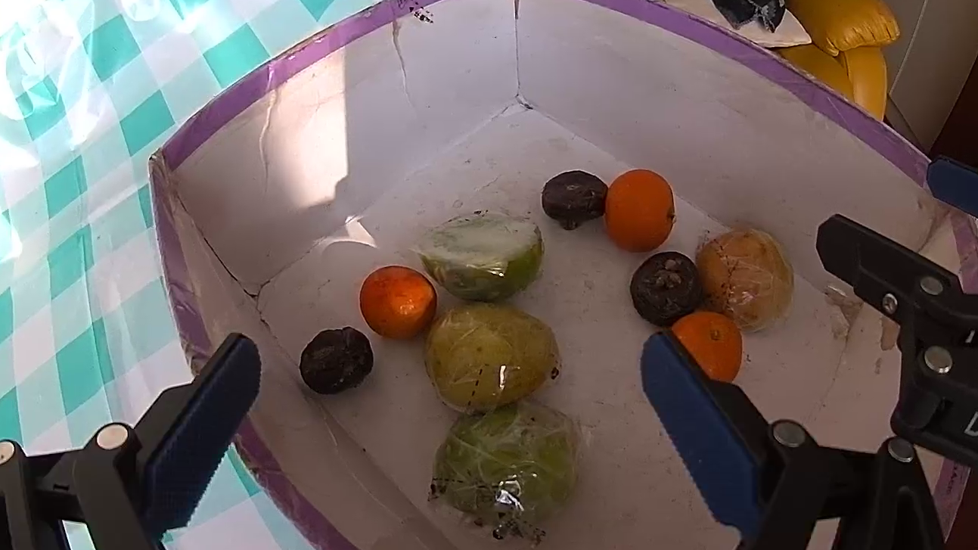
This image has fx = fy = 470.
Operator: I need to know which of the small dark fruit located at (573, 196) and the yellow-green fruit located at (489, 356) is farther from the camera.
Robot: The small dark fruit.
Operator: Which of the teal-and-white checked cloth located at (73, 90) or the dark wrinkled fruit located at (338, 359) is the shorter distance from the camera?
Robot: The dark wrinkled fruit.
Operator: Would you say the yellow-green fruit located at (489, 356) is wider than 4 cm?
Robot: Yes.
